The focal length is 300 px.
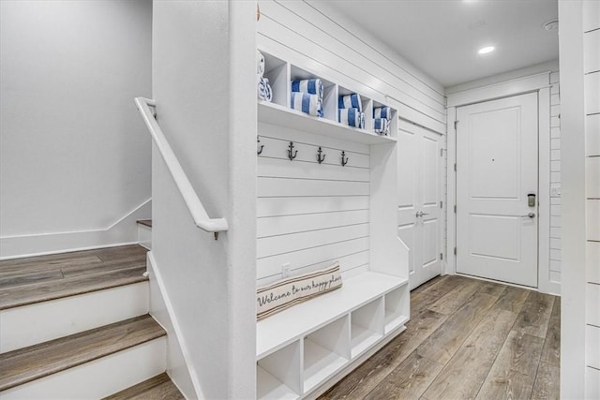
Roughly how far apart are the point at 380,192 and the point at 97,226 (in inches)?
94.0

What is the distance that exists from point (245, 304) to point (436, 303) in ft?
9.10

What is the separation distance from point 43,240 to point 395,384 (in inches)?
103

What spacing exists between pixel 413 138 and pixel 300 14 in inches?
80.9

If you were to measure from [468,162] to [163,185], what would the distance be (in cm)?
397

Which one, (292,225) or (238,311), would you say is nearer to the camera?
(238,311)

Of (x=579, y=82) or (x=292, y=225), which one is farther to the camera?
(x=292, y=225)

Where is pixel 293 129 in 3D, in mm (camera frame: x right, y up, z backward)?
(-43, 493, -2090)

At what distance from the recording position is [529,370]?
204 cm

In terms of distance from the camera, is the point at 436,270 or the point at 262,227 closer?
the point at 262,227

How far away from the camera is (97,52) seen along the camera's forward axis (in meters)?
2.39

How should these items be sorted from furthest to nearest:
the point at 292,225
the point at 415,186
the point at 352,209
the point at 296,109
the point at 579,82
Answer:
the point at 415,186 → the point at 352,209 → the point at 292,225 → the point at 296,109 → the point at 579,82

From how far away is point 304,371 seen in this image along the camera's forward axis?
1.77 meters

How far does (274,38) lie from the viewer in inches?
77.3

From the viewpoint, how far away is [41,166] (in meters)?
2.16

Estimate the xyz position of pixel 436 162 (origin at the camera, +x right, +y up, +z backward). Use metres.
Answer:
(1.87, 0.51, -4.07)

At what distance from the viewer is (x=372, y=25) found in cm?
274

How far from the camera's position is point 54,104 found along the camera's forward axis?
86.7 inches

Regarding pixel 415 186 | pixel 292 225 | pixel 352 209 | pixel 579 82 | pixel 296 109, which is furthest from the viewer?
pixel 415 186

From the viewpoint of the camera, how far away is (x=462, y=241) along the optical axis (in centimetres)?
418

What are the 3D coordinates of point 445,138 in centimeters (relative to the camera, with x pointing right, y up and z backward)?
(209, 89, -427)

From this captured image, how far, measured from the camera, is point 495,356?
7.22 ft

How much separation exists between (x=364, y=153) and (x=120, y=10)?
2409mm
